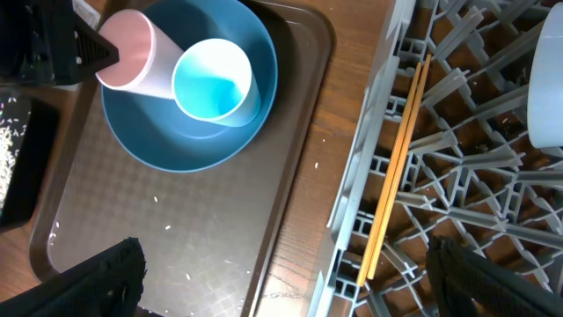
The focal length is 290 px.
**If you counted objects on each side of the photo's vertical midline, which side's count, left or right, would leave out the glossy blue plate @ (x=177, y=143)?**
right

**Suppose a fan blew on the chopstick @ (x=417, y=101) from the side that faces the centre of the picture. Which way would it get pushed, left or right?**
right

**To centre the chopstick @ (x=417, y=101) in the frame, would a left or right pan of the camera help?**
right

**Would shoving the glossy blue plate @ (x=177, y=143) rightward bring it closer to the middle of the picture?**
yes

